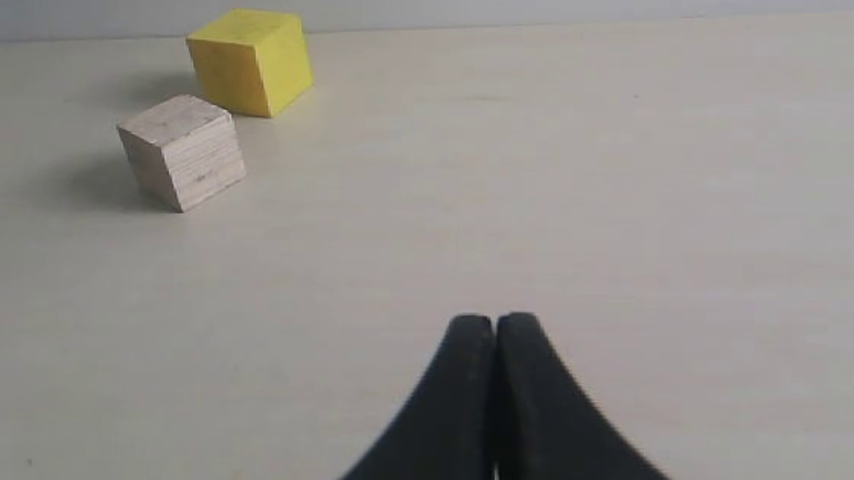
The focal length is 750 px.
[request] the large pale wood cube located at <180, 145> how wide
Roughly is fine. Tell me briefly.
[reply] Best guess: 7 centimetres.
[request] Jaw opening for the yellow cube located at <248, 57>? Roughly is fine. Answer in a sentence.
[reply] My estimate is 8 centimetres.
